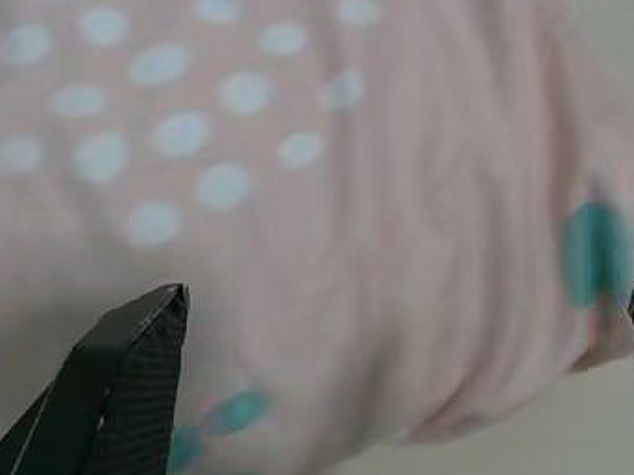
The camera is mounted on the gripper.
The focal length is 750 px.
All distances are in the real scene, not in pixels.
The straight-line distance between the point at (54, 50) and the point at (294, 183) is 2.9 inches.
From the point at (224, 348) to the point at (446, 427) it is 3.5 inches.
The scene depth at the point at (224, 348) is 8.3 inches.
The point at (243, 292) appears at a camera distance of 8.3 inches.
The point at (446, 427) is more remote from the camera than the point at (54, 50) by 2.0 inches.
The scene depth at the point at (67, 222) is 7.8 inches.
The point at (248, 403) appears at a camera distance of 8.6 inches.
